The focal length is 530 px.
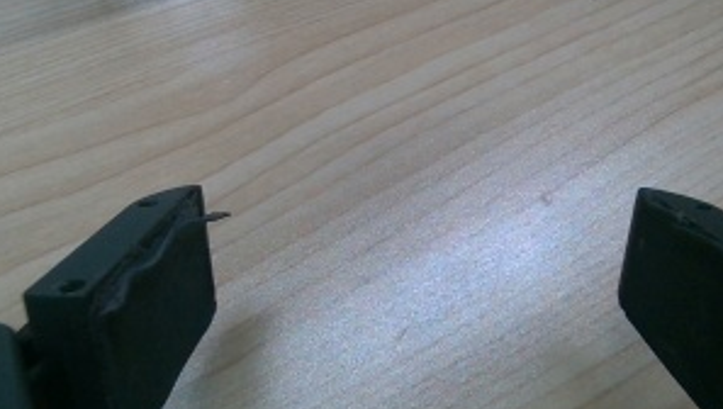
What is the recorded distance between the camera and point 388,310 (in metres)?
0.116

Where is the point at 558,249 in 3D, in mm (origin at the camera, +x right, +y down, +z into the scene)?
(47, 11, 123)

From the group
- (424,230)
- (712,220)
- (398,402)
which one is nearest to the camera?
(712,220)

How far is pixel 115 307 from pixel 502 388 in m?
0.075

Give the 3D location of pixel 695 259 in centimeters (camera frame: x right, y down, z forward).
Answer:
(5.1, 0.8, 7.8)

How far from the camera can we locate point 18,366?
64 millimetres

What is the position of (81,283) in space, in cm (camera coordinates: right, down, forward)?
(-3.6, 1.0, 7.0)

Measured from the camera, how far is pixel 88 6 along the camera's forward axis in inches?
6.79

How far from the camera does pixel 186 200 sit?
0.094m

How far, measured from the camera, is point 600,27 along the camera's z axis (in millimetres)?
166

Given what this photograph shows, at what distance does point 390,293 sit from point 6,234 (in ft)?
0.303

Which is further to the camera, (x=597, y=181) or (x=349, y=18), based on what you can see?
(x=349, y=18)

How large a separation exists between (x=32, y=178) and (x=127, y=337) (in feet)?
0.282

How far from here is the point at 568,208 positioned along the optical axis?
0.425 ft

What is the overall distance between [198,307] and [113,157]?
2.49 inches

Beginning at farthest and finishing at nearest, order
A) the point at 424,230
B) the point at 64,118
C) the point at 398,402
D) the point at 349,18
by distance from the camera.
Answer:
the point at 349,18
the point at 64,118
the point at 424,230
the point at 398,402

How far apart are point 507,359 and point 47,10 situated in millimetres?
171

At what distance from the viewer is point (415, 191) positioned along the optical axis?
0.437 ft

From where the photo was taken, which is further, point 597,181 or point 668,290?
point 597,181

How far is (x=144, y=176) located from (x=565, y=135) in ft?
0.366

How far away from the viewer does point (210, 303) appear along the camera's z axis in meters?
0.114

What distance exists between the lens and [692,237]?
3.08 inches

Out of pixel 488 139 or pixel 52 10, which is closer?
pixel 488 139
